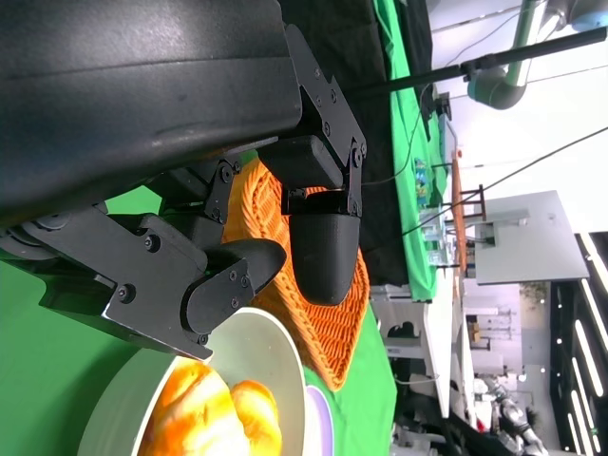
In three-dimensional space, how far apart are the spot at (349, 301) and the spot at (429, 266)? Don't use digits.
Six hundred thirty-four millimetres.
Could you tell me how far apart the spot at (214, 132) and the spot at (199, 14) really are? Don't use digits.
Twenty-one millimetres.
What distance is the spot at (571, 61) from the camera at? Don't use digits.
One thousand six hundred seventy-three millimetres.
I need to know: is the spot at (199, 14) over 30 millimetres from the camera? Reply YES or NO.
YES.
